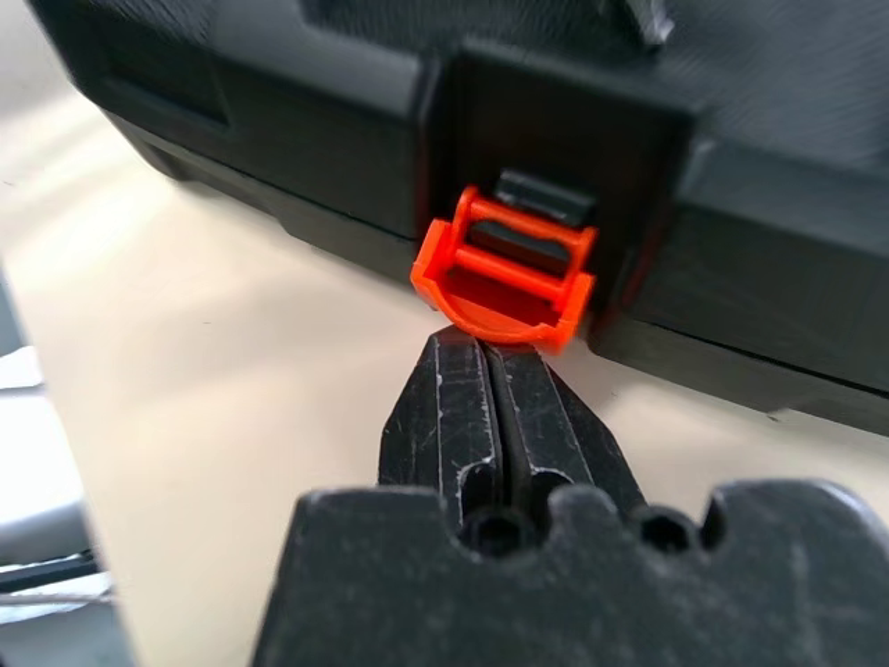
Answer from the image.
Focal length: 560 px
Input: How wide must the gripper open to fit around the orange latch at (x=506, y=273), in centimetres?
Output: about 3.0 centimetres
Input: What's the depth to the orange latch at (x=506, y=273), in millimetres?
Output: about 94 millimetres
